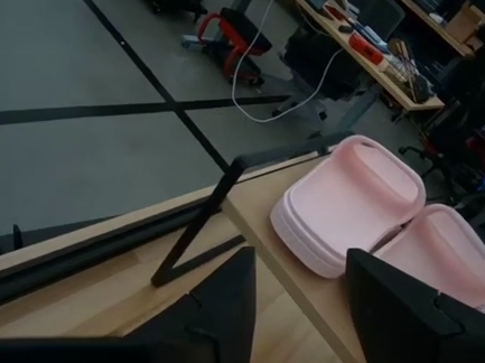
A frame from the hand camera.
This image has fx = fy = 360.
I want to know the distance between the gripper fingertips and the pale pink slide at (347, 206). I need it in metres. Answer: About 0.211 metres
